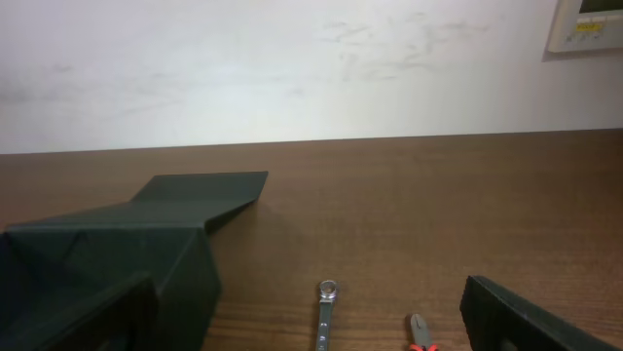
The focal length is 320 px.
### Any idea how far the point at (104, 178) is from the point at (113, 69)? (in cm) No need to be exact. Say it as you would aloud.
Twenty-one centimetres.

### How far from the camera would you say the point at (287, 178) is? (in cm) No need to be exact. Say it as you would aloud.
Fifty-two centimetres.

### Give the depth of the point at (113, 69) relative to the camera. (in cm) No need to be exact. Say it as you would aloud.
Sixty-one centimetres.

### how far away is the point at (158, 262) from the camera in this shot
(in cm) No need to be exact. Say it as you would aloud.
Thirty-two centimetres.

### Checking: how far is the point at (508, 88) from the point at (158, 262)? (in cm) No need to be exact. Say it as you would aloud.
Sixty-two centimetres.

### Please compute the straight-line distance between the point at (387, 206) and the point at (287, 178). (in cm) No need to be exact. Say it as you would aloud.
Seventeen centimetres.

### Where along the depth axis is the point at (494, 31), counting from the camera? (in cm) No need to be exact. Say it as you would aloud.
Fifty-two centimetres.

### How far is the point at (104, 178) from where the picture was taken? (in cm) No need to be exact. Say it as you would aloud.
Fifty-seven centimetres.

